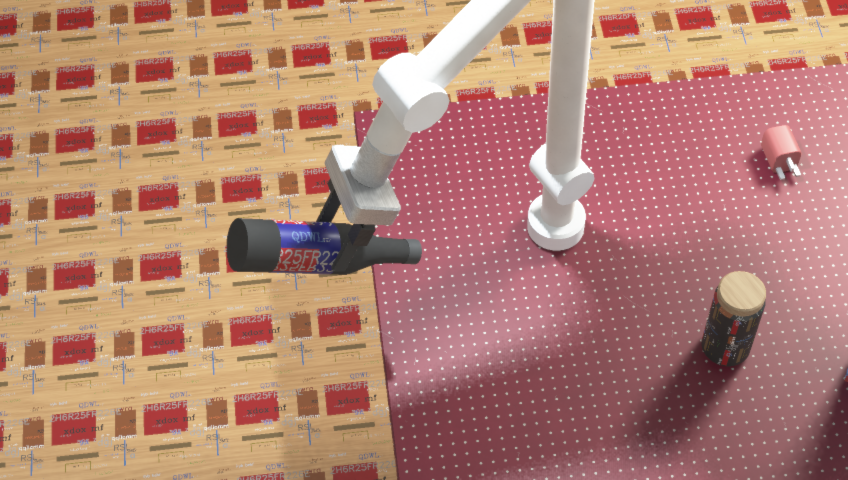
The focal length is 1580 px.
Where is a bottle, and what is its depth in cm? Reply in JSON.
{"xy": [307, 247], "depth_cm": 178.1}
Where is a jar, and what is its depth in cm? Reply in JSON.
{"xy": [733, 318], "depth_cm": 189.6}
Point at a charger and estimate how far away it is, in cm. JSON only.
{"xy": [781, 150], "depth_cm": 212.9}
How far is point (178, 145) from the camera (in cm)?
302.3
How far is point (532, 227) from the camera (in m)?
2.078
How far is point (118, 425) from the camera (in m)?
2.690
